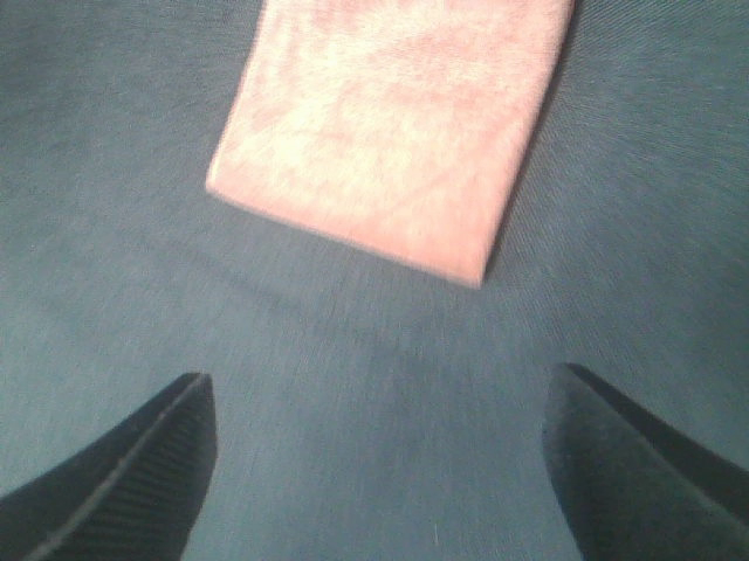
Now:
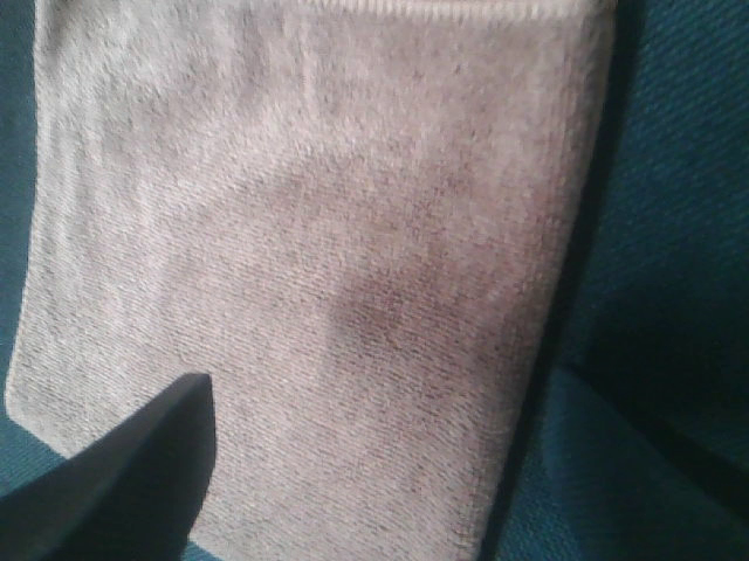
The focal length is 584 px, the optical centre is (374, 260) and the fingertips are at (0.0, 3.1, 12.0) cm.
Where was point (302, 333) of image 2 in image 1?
[420, 114]
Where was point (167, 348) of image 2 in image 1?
[334, 131]
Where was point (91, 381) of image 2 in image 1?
[277, 156]
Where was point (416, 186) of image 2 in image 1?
[489, 39]
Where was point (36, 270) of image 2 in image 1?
[248, 94]
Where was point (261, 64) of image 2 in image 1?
out of view
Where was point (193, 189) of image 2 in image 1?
[365, 45]
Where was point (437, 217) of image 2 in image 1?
[498, 54]
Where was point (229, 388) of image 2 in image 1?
[373, 148]
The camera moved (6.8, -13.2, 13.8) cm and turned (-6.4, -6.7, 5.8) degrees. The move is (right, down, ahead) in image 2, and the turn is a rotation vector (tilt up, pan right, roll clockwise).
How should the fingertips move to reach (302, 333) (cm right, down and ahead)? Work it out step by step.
Match in image 1: (420, 114)
Lens distortion: small
Without the rotation = (420, 114) rotated by (6.4, 6.7, -5.8) degrees = (473, 32)
Parallax in y = 32 - 333 = -301 px
Pixels from centre = 32 - 260 = -228 px
Depth = (focal length * move down - pixels from centre * move ahead) / parallax = (584 * (-13.2) - (-228) * 13.8) / (-301) = (-7708.8 - (-3146.4)) / (-301) = -4562.4 / (-301) = 15.2 cm
Right of the camera = (x - centre x) * depth / focal length = (302 - 374) * 15.2 / 584 = -1.9 cm
Down from the camera = (y - centre y) * depth / focal length = (333 - 260) * 15.2 / 584 = 1.9 cm
From the fingertips = (right, down, depth) - fingertips = (-1.9, 1.9, 15.2) - (0.0, 3.1, 12.0) = (-1.9, -1.2, 3.2) cm
Is that point where the fingertips would close? no
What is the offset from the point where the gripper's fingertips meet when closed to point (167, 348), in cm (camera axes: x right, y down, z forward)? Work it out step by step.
Match in image 1: (334, 131)
Lens distortion: small
Without the rotation = (334, 131) rotated by (6.4, 6.7, -5.8) degrees = (386, 62)
Parallax in y = 62 - 348 = -286 px
Pixels from centre = 62 - 260 = -198 px
Depth = (focal length * move down - pixels from centre * move ahead) / parallax = (584 * (-13.2) - (-198) * 13.8) / (-286) = (-7708.8 - (-2732.4)) / (-286) = -4976.4 / (-286) = 17.4 cm
Right of the camera = (x - centre x) * depth / focal length = (167 - 374) * 17.4 / 584 = -6.2 cm
Down from the camera = (y - centre y) * depth / focal length = (348 - 260) * 17.4 / 584 = 2.6 cm
From the fingertips = (right, down, depth) - fingertips = (-6.2, 2.6, 17.4) - (0.0, 3.1, 12.0) = (-6.2, -0.5, 5.4) cm
Is that point where the fingertips would close? no
